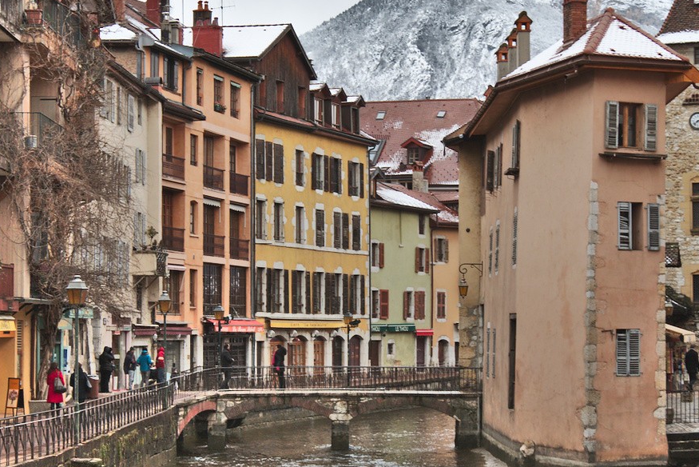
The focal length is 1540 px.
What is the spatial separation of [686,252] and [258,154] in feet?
62.9

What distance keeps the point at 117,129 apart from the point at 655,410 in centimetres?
2344

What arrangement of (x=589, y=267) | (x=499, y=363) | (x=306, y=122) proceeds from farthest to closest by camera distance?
(x=306, y=122) > (x=499, y=363) > (x=589, y=267)

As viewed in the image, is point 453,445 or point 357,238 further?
point 357,238

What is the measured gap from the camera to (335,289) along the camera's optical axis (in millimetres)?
75270

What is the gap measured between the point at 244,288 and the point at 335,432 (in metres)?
18.1

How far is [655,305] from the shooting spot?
36.0 metres

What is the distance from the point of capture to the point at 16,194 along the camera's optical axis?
36.2 m

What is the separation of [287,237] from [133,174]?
16.8 meters

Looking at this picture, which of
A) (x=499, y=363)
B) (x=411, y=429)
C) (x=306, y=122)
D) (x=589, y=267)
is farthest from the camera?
(x=306, y=122)

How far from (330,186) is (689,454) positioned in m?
40.6

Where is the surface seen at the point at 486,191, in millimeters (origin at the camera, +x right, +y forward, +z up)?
(4454, 49853, 1360)

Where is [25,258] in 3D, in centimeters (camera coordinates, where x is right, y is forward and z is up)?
(-781, 3716, -61)

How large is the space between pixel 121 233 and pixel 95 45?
572 cm

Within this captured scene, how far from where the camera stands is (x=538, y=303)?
125ft

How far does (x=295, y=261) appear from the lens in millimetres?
71393

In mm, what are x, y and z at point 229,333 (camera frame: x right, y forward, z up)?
(-5009, 64356, -4157)

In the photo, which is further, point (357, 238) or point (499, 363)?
point (357, 238)

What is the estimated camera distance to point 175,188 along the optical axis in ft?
197

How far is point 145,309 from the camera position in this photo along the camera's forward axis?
184 feet

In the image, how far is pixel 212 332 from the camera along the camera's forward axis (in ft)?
207

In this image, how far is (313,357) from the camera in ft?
238

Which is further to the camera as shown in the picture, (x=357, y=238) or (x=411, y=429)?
(x=357, y=238)
